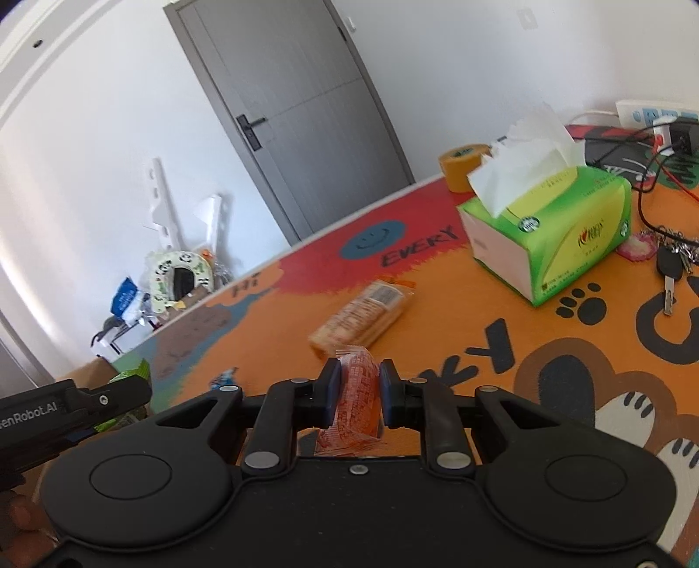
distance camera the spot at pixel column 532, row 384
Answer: I'd estimate 175 mm.
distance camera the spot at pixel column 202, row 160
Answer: I'd estimate 1613 mm.
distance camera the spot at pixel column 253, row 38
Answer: I'd estimate 1365 mm.
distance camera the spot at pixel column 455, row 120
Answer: I'd estimate 1096 mm.
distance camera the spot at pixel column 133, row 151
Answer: I'd estimate 1462 mm.
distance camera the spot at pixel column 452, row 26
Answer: I'd estimate 727 mm.
